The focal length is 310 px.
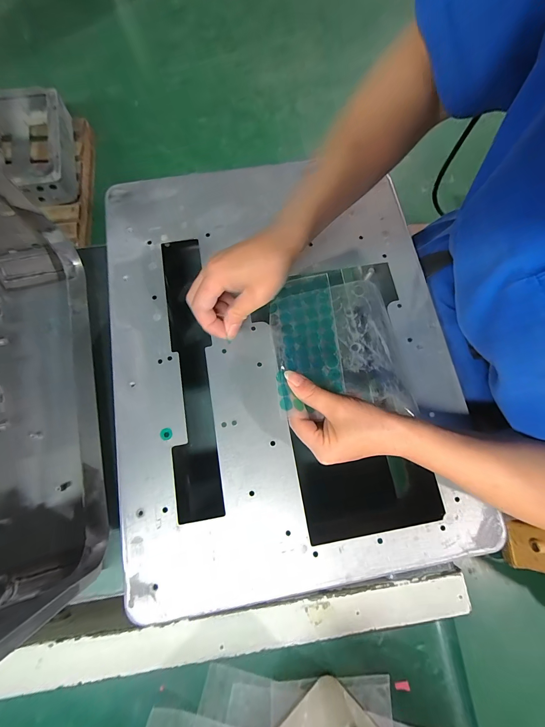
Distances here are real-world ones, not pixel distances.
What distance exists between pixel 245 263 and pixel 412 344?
0.20 meters

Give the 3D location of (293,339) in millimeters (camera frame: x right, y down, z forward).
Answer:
(20, -23, 303)

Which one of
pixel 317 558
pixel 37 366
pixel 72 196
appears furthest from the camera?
pixel 72 196

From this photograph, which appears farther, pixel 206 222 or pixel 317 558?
pixel 206 222

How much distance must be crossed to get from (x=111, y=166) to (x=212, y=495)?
1476mm

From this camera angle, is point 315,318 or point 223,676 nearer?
point 315,318

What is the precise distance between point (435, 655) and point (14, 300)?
2.460 ft

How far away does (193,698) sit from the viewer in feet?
1.15

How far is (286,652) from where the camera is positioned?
0.36 metres

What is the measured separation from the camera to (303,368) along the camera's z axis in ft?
0.95

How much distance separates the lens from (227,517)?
282 mm

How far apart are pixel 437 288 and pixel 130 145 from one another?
1519mm

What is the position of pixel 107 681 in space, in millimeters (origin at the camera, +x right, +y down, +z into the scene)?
(-188, 364, 353)

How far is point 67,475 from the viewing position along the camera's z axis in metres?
0.41

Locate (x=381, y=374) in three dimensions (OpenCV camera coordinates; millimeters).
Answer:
(100, 10, 282)

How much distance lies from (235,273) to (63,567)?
42.5cm

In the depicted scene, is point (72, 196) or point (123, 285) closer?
point (123, 285)

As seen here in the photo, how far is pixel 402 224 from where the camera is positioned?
14.24 inches

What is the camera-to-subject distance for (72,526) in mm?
398

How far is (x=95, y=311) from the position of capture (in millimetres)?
456

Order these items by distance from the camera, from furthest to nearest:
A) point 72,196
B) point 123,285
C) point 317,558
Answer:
point 72,196 > point 123,285 > point 317,558

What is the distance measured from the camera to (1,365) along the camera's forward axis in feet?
1.41

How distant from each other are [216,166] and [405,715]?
180.5 centimetres
